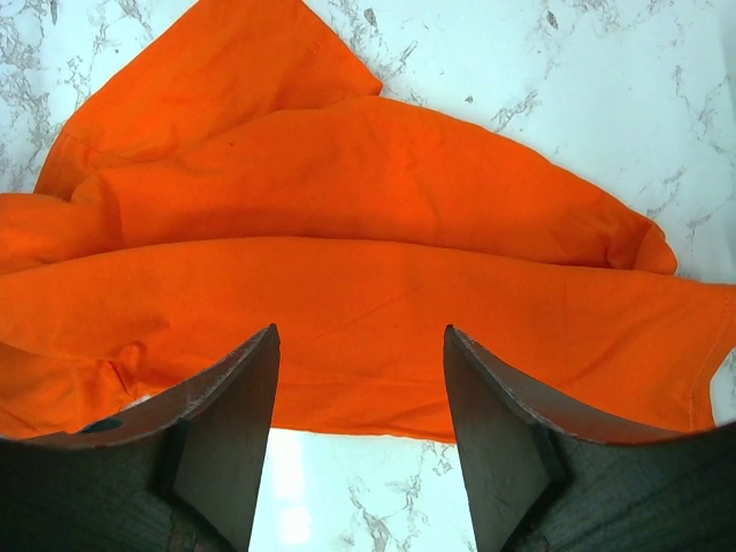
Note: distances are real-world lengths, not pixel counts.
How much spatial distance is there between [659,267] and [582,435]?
0.24 metres

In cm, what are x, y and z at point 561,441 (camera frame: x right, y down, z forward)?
(2.7, 2.3, 6.2)

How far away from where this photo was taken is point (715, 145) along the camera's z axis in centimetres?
29.7

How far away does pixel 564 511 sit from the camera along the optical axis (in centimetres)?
6.2

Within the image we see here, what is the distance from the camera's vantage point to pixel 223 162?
1.001 feet

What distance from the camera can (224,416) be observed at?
0.09m

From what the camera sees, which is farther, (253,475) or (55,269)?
(55,269)

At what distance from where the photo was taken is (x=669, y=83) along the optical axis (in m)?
0.30

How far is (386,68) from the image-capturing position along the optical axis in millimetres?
321

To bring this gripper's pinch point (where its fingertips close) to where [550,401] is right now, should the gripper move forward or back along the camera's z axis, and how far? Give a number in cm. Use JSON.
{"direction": "back", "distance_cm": 6.3}

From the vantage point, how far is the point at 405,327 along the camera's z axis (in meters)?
0.30

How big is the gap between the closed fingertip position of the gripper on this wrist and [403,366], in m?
0.16

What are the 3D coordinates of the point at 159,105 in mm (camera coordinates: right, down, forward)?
(-154, -128, 332)

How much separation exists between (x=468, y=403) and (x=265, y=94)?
28.2 cm

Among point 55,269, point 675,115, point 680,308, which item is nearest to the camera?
point 680,308

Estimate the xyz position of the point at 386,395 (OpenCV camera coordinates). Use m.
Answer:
(0.014, 0.080, 0.303)

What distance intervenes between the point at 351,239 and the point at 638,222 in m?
0.19

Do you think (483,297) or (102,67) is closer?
(483,297)

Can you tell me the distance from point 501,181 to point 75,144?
1.025 feet

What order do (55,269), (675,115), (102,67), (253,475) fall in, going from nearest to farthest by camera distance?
(253,475)
(55,269)
(675,115)
(102,67)

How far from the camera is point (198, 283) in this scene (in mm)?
302

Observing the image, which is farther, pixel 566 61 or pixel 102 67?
pixel 102 67

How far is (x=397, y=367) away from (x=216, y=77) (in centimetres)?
24.7

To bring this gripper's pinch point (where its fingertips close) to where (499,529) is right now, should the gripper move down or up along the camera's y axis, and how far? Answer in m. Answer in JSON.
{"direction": "down", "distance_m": 0.031}

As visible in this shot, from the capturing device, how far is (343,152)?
300mm

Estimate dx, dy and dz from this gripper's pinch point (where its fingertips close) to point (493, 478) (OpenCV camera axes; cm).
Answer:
(2.9, 2.2, -5.5)

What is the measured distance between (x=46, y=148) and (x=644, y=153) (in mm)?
437
